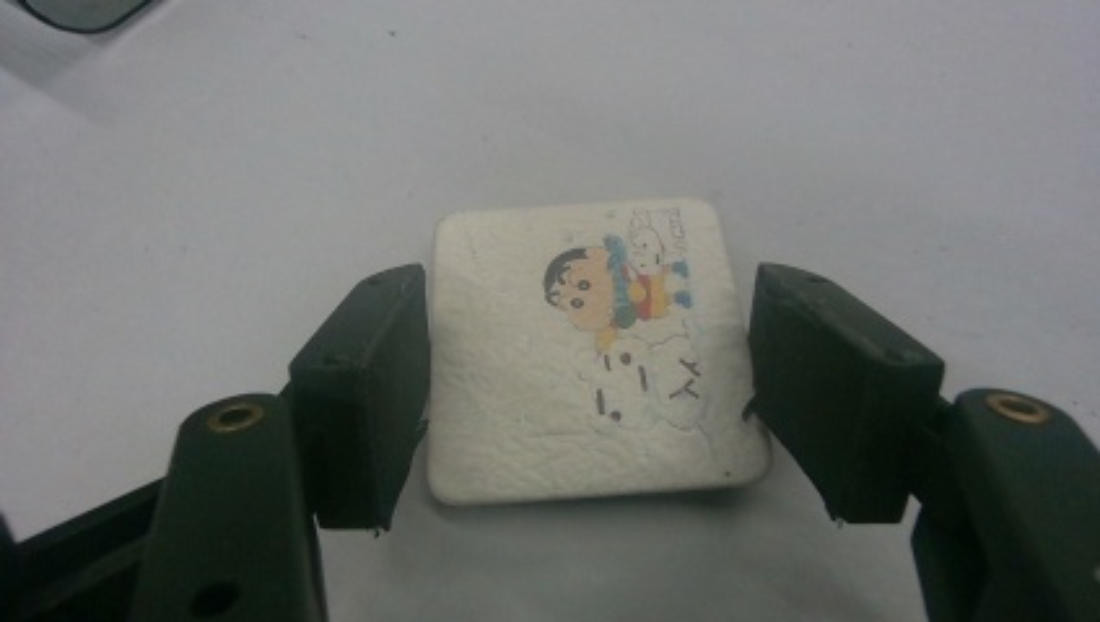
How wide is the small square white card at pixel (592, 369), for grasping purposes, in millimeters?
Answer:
51 mm.
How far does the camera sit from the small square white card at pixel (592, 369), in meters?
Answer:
0.090 m.
